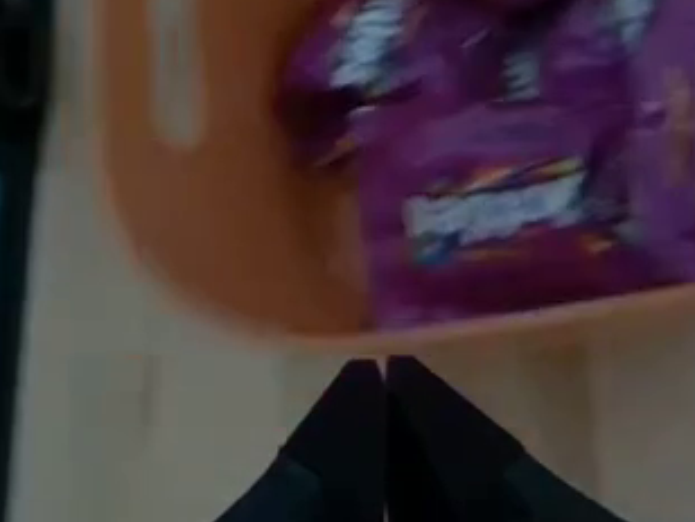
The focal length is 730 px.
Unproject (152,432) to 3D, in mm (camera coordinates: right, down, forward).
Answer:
(-68, 59, 249)

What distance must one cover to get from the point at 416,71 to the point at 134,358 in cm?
13.9

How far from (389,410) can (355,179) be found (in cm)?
15.9

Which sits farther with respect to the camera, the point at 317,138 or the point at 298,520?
the point at 317,138

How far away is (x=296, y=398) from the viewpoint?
241mm

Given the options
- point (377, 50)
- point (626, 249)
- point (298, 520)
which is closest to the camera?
point (298, 520)

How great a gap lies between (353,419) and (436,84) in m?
0.16

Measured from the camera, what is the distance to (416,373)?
0.10 metres

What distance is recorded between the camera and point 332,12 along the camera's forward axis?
0.23 m

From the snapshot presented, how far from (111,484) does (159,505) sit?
0.065 ft

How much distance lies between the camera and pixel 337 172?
242 mm

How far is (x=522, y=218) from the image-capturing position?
20.3 centimetres

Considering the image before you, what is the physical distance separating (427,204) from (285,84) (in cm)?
6.1

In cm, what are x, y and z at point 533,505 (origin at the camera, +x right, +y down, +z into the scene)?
(1.6, 2.1, 6.4)

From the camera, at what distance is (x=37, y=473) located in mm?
255

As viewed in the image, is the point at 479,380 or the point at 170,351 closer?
the point at 479,380

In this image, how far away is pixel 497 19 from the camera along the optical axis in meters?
0.23

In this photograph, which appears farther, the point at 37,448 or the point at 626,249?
the point at 37,448

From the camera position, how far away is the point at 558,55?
222 mm

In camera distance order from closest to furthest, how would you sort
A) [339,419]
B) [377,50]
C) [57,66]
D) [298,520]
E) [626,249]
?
[298,520], [339,419], [626,249], [377,50], [57,66]

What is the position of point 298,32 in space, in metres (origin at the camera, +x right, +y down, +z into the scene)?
(-0.016, -0.073, 0.236)

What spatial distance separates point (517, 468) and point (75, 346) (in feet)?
0.75

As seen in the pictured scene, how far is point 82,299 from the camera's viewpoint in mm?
271
